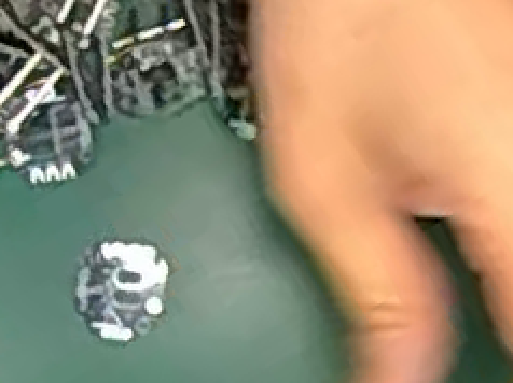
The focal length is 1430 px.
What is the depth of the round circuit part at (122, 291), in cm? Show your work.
Edge pixels: (123, 239), (123, 343)
Physical size ≈ 2.7 cm
Size in the image = 343 − 239 = 104 px
Distance = focal length × physical size / size in the image = 1430 × 2.7 / 104 = 37.1 cm
